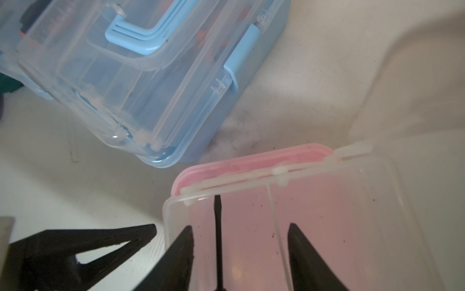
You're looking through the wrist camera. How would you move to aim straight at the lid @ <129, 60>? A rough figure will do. Left 8 cm, then up 9 cm.
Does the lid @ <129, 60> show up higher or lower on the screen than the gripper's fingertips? Higher.
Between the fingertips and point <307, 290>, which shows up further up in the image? The fingertips.
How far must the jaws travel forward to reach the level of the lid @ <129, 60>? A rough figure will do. 7 cm.
